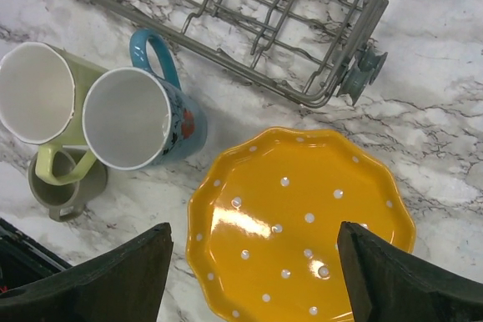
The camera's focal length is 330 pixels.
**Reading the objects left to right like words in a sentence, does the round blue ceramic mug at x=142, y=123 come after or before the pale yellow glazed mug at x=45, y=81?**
After

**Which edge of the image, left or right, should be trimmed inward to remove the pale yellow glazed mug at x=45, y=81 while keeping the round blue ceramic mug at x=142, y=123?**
Left

